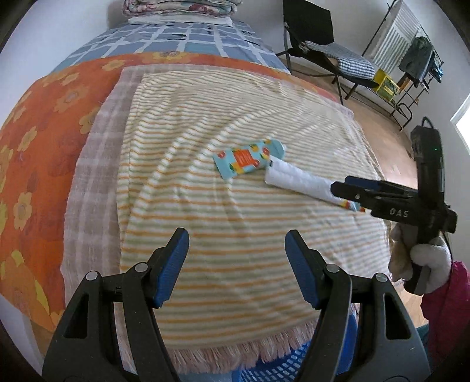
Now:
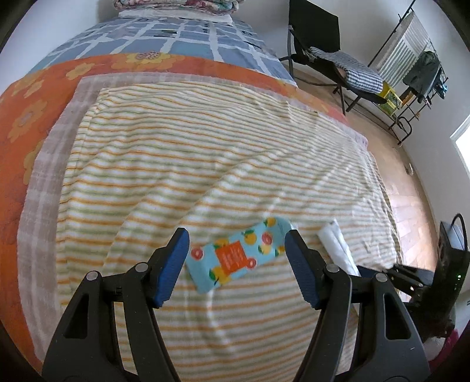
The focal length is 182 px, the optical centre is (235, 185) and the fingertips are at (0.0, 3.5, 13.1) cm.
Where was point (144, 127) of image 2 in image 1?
[181, 94]
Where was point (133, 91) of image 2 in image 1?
[168, 75]
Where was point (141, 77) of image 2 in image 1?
[172, 67]
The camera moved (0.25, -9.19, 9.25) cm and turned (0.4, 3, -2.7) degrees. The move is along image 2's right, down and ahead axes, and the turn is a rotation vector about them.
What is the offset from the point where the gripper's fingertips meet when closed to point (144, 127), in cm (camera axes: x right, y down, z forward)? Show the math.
Match in image 1: (181, 94)
Lens distortion: too large to triangulate
Estimated depth ≈ 17.4 cm
Right of the camera ≈ -10.1 cm
Down from the camera ≈ -6.4 cm
Offset = (right, down, depth) − fingertips = (-10.1, -6.4, 17.4) − (0.0, 3.5, 13.1) = (-10.1, -9.9, 4.3) cm
Between the fingers? no
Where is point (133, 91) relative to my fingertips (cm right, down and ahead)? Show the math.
Match in image 1: (168, 75)
Lens distortion: too large to triangulate
Estimated depth ≈ 19.1 cm
Right of the camera ≈ -13.8 cm
Down from the camera ≈ -12.6 cm
Offset = (right, down, depth) − fingertips = (-13.8, -12.6, 19.1) − (0.0, 3.5, 13.1) = (-13.8, -16.1, 6.0) cm
Between the fingers? no
